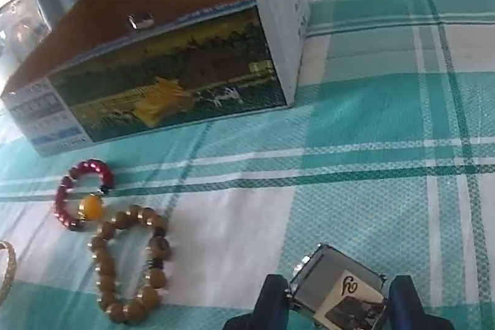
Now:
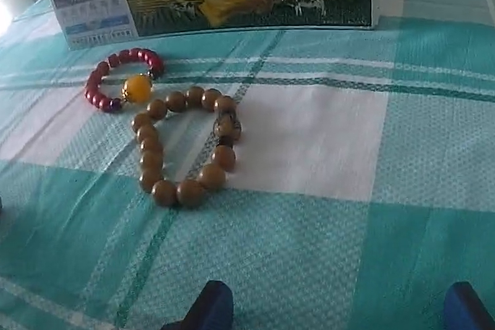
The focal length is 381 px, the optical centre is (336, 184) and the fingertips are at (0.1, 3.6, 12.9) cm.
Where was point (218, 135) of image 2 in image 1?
[151, 258]
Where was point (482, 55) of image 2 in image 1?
[397, 117]
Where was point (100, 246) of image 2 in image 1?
out of view
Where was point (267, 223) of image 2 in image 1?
out of view
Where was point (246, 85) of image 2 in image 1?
[176, 195]
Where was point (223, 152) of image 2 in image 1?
[155, 274]
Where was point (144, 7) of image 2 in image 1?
[89, 118]
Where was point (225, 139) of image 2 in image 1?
[156, 261]
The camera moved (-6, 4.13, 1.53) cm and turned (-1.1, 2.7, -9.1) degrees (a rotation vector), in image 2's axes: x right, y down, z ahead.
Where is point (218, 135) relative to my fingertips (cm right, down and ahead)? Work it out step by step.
Match in image 1: (151, 258)
Lens distortion: too large to triangulate
Estimated depth: about 16.5 cm
Right of the camera: about -5.3 cm
Down from the camera: about -2.2 cm
From the fingertips = (right, down, depth) - fingertips = (-5.3, -2.2, 16.5) - (0.1, 3.6, 12.9) = (-5.4, -5.8, 3.6) cm
Is that point where the fingertips would close? no
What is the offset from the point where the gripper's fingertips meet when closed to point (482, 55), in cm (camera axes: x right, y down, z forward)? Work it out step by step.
Match in image 1: (397, 117)
Lens distortion: too large to triangulate
Estimated depth: about 22.3 cm
Right of the camera: about 9.4 cm
Down from the camera: about -8.3 cm
From the fingertips = (right, down, depth) - fingertips = (9.4, -8.3, 22.3) - (0.1, 3.6, 12.9) = (9.3, -11.9, 9.4) cm
Is that point where the fingertips would close? no
